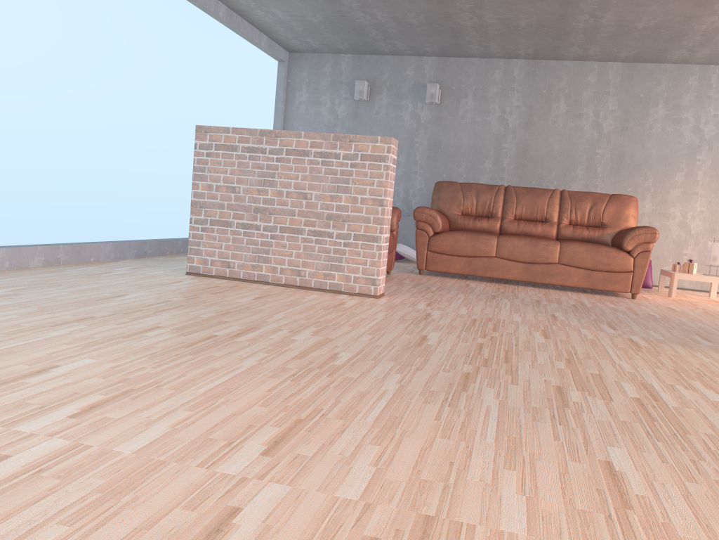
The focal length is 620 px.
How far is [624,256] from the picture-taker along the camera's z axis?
550 cm

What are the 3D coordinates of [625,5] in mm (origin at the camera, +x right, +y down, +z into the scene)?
(2236, -2219, 5226)

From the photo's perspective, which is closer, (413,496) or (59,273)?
(413,496)

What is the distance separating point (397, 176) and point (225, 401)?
619cm

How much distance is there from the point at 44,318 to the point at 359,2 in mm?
4329

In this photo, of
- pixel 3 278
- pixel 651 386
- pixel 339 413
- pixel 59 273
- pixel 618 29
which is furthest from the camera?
pixel 618 29

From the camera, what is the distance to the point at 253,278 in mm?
4336

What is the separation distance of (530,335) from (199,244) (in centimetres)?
239

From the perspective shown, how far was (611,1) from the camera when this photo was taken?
5175mm

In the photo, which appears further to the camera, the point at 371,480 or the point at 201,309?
the point at 201,309

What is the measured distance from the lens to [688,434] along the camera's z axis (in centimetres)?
187

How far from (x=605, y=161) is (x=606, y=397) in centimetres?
556

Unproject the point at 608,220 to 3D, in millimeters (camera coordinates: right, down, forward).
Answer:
(2468, -491, 6175)

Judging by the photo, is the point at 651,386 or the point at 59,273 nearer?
the point at 651,386

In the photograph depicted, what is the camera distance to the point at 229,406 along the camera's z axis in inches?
68.7

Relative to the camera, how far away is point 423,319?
3.47 m

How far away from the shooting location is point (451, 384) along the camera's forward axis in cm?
217

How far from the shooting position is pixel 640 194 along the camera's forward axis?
7.05 meters

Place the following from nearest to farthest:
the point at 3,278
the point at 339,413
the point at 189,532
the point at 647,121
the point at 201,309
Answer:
the point at 189,532 < the point at 339,413 < the point at 201,309 < the point at 3,278 < the point at 647,121

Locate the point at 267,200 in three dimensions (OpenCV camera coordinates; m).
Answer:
(-0.63, -0.48, 4.27)

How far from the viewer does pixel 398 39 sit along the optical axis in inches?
271

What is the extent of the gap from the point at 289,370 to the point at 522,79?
241 inches

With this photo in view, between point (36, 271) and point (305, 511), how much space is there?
3405 mm
